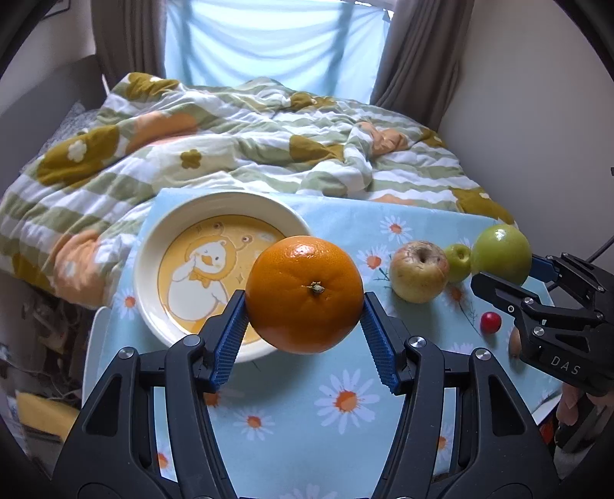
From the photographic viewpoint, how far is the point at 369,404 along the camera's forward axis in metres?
0.18

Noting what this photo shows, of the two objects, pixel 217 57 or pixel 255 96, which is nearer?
pixel 255 96

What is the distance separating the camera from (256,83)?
1014 mm

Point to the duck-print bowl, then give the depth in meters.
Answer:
(154, 246), 0.227 meters

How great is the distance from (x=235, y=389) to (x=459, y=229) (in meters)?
0.41

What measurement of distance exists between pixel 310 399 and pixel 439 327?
6.90 inches

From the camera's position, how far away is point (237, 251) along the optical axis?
26.3cm

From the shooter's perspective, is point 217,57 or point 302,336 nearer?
point 302,336

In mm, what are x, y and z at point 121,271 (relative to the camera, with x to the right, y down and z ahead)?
(-397, 78, 393)

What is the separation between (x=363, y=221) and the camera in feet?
1.08

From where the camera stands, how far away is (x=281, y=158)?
2.227 feet

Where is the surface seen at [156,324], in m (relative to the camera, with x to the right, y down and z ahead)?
(-0.134, 0.081, 0.172)

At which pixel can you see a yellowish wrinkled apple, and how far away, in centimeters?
(419, 272), 22.1 centimeters

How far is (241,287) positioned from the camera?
0.778 feet

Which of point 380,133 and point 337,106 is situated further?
point 337,106

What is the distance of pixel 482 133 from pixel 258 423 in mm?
1316

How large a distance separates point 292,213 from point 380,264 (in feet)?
0.42

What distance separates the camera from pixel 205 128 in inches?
28.50

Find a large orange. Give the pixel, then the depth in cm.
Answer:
(304, 294), 9.1 cm

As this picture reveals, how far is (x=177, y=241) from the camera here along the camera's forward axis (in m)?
0.26
